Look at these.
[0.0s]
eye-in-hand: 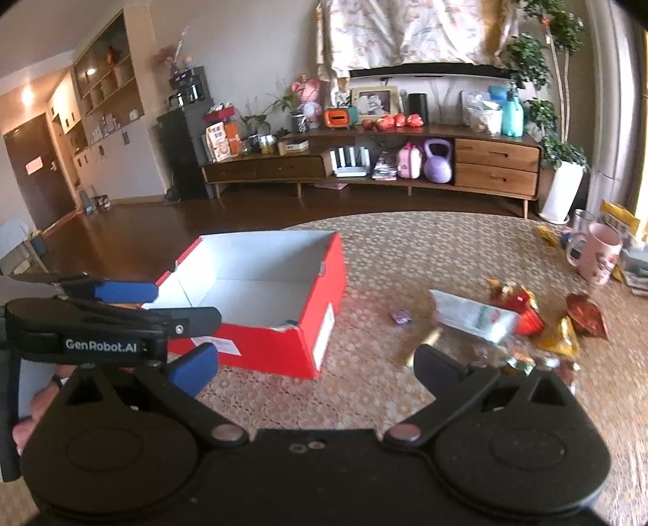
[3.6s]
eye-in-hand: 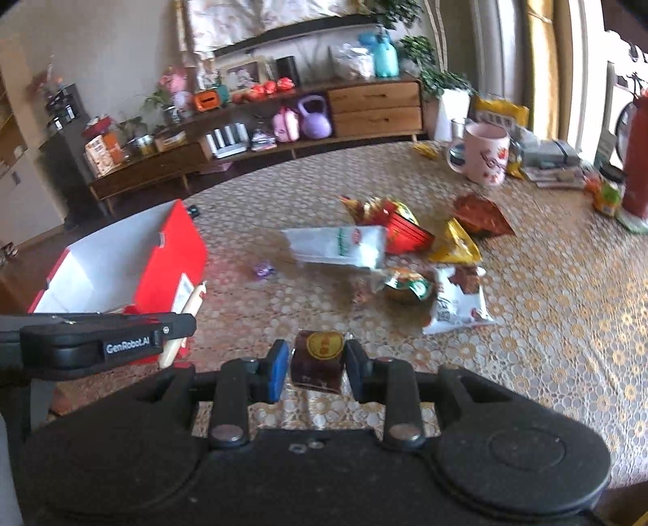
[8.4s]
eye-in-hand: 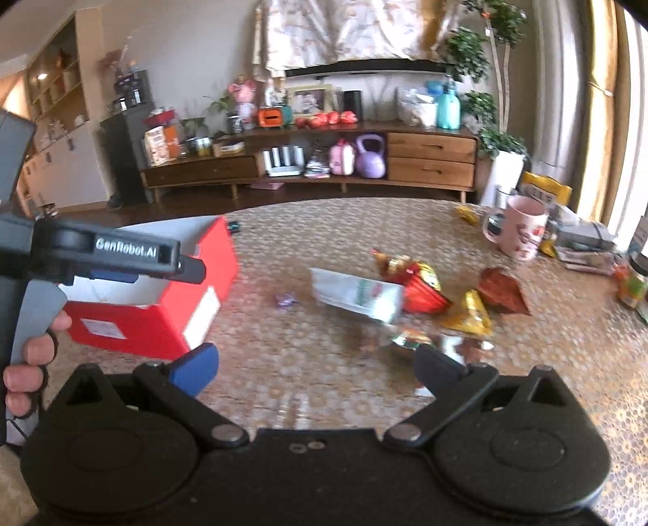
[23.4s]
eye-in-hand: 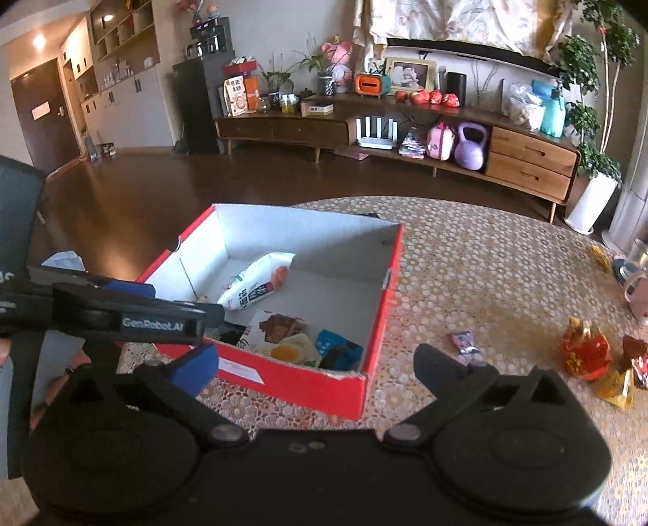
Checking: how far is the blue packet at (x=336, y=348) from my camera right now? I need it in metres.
0.32 meters
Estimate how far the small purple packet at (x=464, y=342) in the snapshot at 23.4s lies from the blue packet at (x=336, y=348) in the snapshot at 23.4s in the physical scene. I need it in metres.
0.16 meters
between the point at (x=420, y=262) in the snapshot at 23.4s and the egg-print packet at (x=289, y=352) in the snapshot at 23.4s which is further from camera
the point at (x=420, y=262) in the snapshot at 23.4s
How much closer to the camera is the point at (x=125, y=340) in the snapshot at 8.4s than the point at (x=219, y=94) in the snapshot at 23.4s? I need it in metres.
1.67 meters
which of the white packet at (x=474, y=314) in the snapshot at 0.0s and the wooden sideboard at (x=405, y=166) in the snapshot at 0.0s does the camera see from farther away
the wooden sideboard
